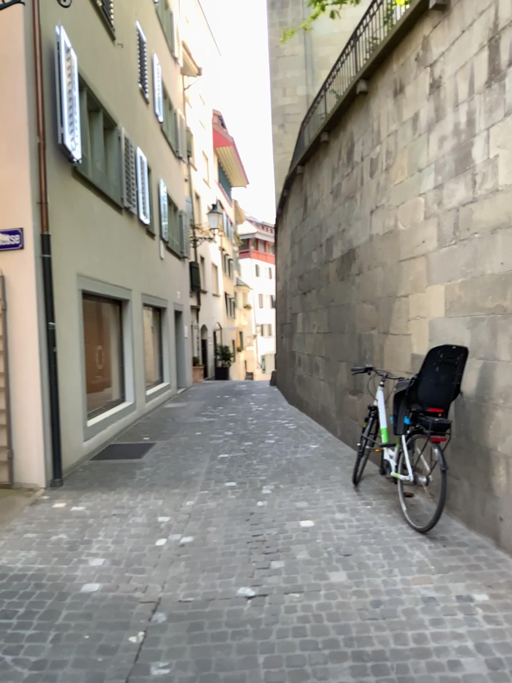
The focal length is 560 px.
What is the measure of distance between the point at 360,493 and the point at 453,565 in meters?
1.47

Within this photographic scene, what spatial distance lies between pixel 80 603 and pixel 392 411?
106 inches

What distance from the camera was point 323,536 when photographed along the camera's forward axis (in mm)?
3951

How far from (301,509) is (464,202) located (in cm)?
266

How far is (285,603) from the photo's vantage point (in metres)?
3.09

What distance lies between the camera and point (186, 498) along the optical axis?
4969 mm

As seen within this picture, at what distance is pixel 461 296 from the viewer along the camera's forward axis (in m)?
4.03

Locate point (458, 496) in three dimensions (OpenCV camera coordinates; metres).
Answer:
(1.48, 1.15, 4.10)

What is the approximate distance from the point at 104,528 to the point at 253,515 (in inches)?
45.7

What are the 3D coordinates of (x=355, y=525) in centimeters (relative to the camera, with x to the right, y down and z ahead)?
(72, 136, 410)

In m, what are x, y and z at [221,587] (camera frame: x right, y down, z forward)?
(-0.21, 1.47, 3.33)

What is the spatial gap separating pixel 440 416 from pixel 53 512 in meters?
3.17

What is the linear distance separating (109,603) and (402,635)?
5.33ft

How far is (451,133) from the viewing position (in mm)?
4223

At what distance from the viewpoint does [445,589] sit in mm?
3096

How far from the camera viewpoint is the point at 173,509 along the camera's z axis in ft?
15.4

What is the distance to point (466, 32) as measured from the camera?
13.2 feet

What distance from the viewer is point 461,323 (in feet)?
13.3
